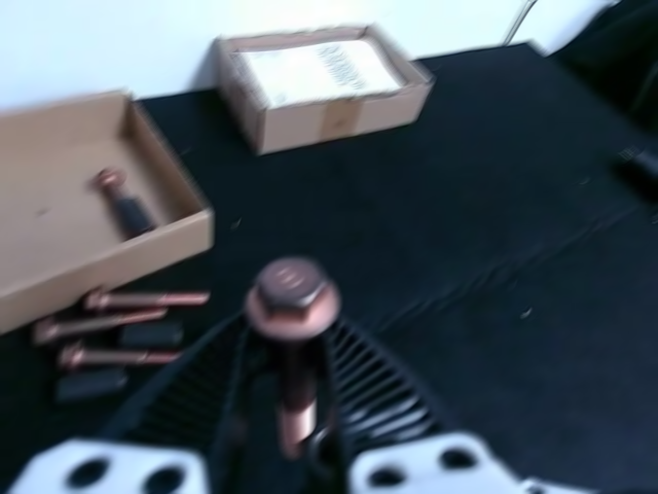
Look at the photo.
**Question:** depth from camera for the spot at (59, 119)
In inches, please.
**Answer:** 13.6in

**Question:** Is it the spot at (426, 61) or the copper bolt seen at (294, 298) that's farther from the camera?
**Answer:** The spot at (426, 61)

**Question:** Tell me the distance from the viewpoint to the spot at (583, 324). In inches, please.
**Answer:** 14.4in

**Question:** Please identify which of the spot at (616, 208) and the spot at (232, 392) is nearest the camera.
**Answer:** The spot at (232, 392)

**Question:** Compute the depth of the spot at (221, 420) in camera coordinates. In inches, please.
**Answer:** 3.4in

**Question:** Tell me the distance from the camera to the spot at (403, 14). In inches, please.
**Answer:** 19.7in

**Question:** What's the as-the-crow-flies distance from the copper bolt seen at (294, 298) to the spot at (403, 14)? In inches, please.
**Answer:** 19.0in

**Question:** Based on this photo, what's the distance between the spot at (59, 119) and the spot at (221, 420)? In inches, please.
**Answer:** 13.3in

